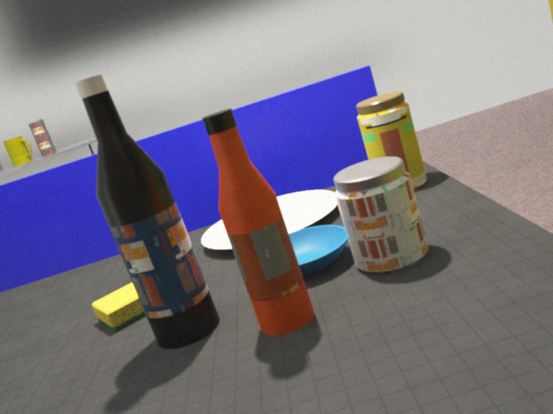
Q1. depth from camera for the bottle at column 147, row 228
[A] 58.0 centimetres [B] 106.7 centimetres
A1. [A] 58.0 centimetres

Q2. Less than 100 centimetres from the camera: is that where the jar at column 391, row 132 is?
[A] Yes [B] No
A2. [A] Yes

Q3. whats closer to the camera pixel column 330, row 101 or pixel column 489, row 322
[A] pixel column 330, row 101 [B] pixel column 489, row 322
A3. [B] pixel column 489, row 322

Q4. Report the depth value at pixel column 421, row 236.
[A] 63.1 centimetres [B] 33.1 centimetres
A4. [A] 63.1 centimetres

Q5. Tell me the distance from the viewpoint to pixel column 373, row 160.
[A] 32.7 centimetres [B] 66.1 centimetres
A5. [B] 66.1 centimetres

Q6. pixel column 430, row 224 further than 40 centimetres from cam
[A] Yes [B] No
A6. [A] Yes

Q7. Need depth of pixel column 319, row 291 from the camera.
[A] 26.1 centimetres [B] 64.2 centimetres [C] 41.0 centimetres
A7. [B] 64.2 centimetres

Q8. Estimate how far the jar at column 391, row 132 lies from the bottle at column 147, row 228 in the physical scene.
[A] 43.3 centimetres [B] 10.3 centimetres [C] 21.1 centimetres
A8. [A] 43.3 centimetres

